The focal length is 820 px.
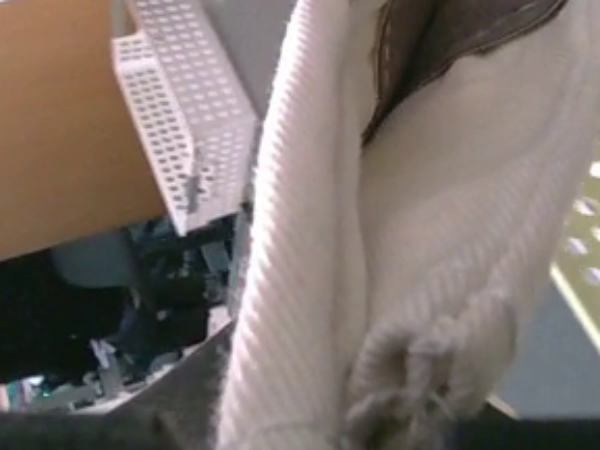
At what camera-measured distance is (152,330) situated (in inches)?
121.45

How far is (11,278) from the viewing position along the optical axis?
2.89 metres

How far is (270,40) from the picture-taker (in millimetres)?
800

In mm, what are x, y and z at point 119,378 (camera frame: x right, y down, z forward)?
(-665, 563, 3092)

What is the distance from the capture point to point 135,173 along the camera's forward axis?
145.7 cm

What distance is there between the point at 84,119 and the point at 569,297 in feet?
3.52

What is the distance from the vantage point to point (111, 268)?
2.89 metres

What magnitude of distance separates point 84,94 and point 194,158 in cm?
44.5

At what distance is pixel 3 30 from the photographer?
3.578ft

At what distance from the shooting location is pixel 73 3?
1101 millimetres

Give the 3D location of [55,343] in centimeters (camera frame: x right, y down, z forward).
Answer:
(-86.2, 41.3, 294.7)

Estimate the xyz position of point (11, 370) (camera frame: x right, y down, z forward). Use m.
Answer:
(-0.996, 0.498, 2.899)

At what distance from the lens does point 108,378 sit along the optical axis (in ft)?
10.09

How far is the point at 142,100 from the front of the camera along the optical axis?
1101 millimetres

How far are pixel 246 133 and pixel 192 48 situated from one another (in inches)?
4.72
